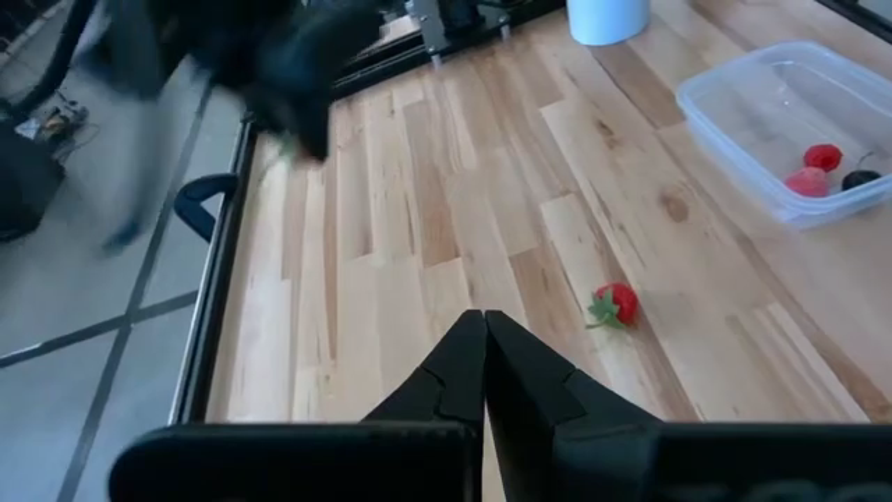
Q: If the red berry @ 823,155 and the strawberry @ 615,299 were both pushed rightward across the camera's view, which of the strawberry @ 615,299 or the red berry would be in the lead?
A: the red berry
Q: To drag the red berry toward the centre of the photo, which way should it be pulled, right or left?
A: left
